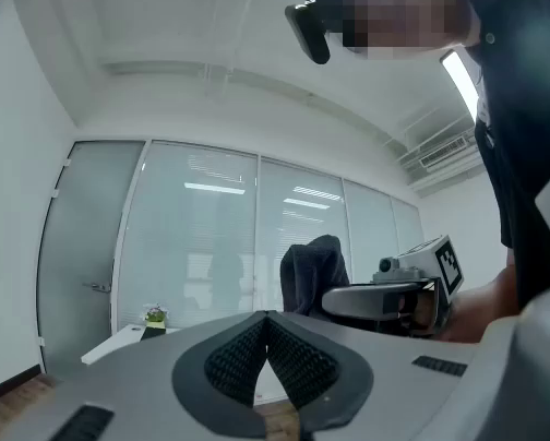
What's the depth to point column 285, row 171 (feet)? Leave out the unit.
5.5

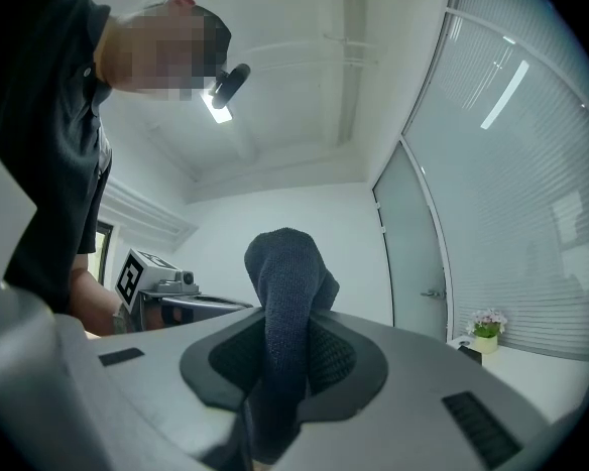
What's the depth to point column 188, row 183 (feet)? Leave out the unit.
8.2

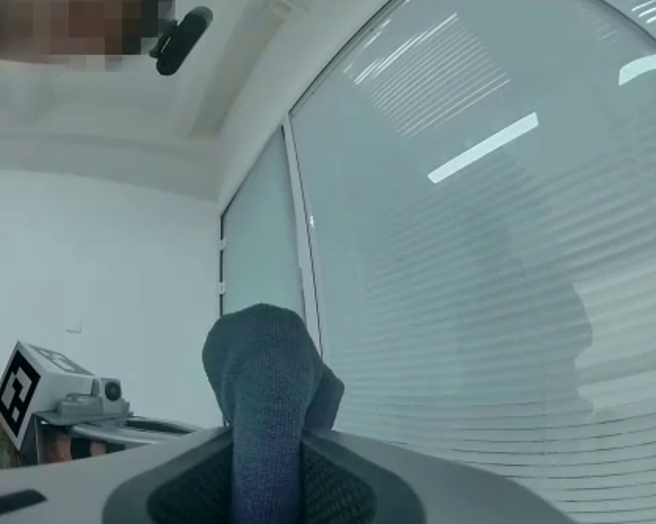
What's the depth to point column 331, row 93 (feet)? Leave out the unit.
3.0

